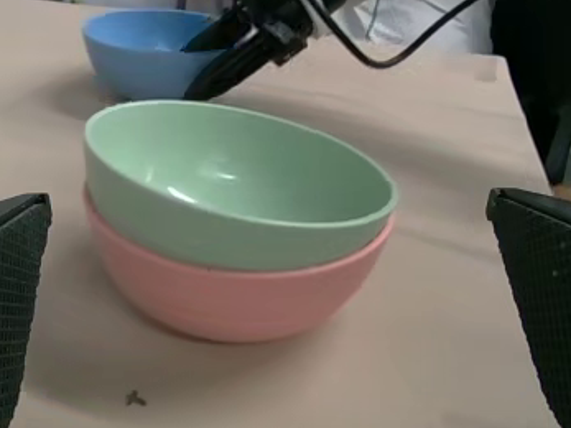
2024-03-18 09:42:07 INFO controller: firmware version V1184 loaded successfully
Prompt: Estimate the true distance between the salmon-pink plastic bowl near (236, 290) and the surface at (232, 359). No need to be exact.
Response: Looks like 5 cm.

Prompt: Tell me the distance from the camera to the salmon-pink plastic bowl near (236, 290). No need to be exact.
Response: Estimated at 22 cm.

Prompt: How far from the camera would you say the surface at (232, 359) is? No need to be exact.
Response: Roughly 27 cm.

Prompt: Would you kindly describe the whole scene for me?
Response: A light green bowl sits tilted inside a pink bowl on a pale tabletop, with a blue bowl further back. A black robotic-looking gripper with a cable reaches in near the blue bowl. Dark, textured gripper fingers are visible at the left and right edges of the view.

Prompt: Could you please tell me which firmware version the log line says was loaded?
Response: V1184

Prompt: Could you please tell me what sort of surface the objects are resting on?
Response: A pale, beige tabletop

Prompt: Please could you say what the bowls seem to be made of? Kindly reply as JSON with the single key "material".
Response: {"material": "plastic"}

